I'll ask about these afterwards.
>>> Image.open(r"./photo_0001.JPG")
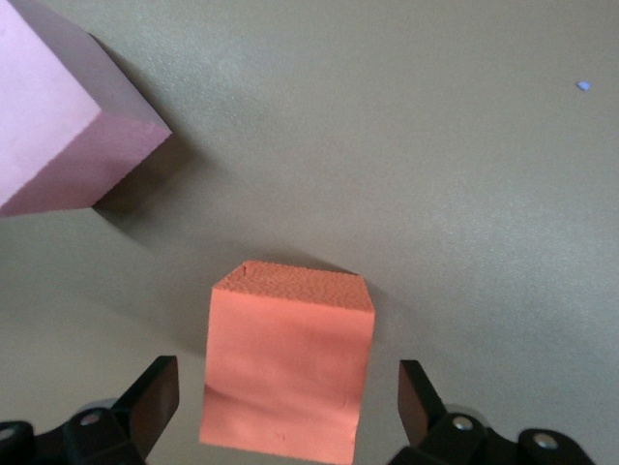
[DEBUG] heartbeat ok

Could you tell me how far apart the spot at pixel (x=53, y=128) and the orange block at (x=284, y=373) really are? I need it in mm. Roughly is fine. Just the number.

118

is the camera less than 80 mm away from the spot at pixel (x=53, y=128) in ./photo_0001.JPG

No.

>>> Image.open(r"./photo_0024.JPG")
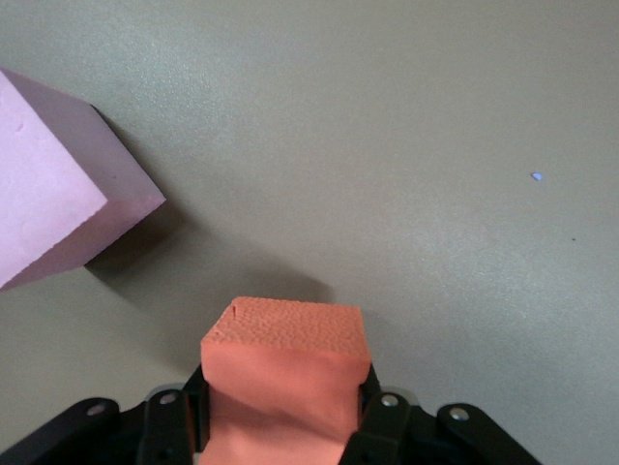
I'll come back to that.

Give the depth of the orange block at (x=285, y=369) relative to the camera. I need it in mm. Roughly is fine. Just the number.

125

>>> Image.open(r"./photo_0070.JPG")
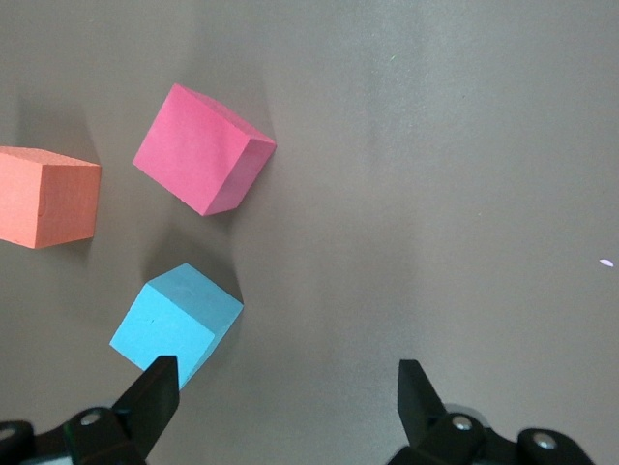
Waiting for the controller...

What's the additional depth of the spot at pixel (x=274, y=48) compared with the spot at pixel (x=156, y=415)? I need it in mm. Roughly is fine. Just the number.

144

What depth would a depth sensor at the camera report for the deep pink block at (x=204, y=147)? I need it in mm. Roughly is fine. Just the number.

233

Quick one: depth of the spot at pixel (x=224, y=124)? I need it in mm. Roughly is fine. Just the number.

229

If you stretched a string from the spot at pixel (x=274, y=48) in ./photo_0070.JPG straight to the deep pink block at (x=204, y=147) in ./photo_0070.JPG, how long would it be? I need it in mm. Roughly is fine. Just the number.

100

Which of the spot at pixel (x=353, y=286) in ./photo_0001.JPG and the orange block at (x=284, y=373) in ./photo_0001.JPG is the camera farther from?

spot at pixel (x=353, y=286) in ./photo_0001.JPG

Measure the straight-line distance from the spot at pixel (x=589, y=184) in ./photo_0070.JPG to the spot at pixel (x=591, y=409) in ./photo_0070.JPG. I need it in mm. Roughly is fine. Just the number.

169

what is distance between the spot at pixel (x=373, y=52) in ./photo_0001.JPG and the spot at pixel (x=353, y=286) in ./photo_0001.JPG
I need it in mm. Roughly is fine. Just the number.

109

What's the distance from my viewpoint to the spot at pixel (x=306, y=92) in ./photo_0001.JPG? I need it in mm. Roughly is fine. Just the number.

179

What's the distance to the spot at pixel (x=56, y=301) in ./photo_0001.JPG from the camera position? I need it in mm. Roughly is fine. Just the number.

201

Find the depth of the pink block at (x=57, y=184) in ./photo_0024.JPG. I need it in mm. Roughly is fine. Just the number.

138

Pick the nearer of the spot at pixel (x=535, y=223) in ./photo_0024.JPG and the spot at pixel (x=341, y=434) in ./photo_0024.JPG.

spot at pixel (x=341, y=434) in ./photo_0024.JPG

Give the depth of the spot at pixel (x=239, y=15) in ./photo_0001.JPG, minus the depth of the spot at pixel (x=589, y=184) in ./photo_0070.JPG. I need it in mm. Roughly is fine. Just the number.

-80

